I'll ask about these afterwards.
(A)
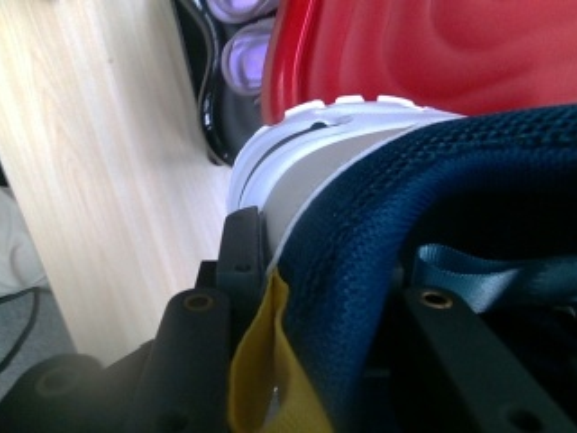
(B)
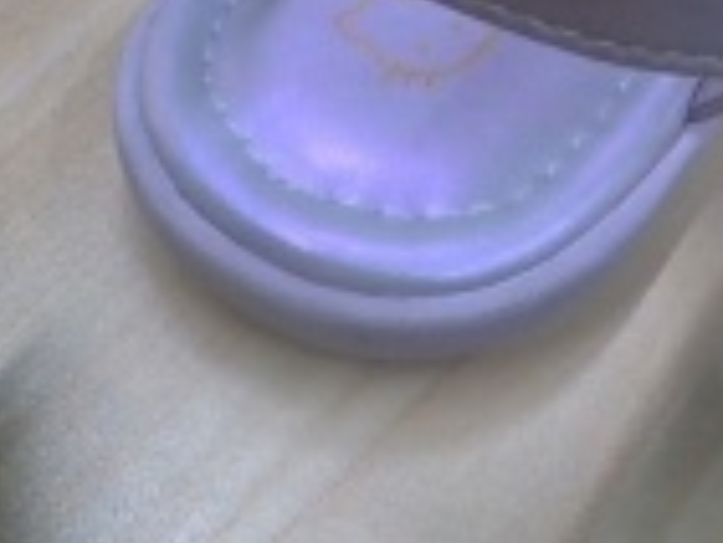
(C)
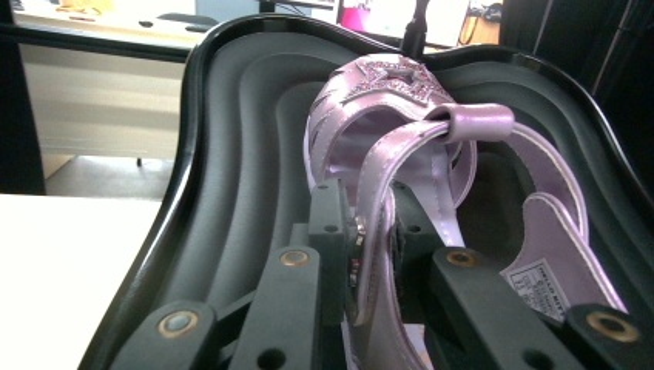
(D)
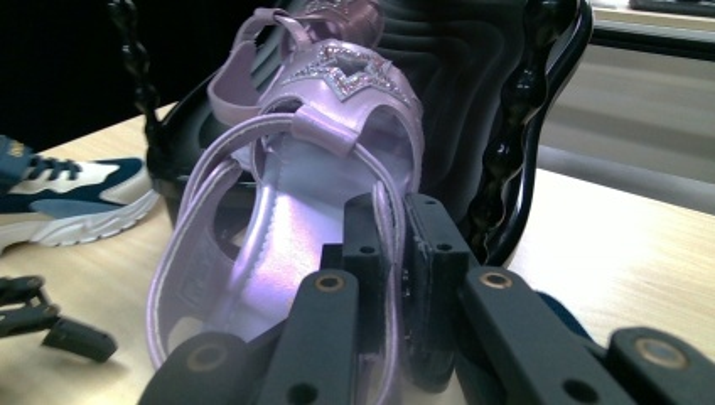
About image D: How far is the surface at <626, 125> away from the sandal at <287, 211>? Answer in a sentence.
The direct distance between the surface at <626, 125> and the sandal at <287, 211> works out to 62.4 in.
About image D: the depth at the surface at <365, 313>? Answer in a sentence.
The depth of the surface at <365, 313> is 3.3 in.
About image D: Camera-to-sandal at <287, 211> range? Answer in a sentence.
The image puts the sandal at <287, 211> at a depth of 5.8 in.
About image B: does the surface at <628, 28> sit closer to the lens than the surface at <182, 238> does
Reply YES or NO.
YES.
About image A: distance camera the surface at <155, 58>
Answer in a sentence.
The depth of the surface at <155, 58> is 17.9 in.
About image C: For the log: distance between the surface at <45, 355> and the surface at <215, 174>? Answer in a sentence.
The straight-line distance between the surface at <45, 355> and the surface at <215, 174> is 7.6 in.
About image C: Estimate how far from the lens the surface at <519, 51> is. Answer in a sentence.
The image puts the surface at <519, 51> at a depth of 10.0 in.
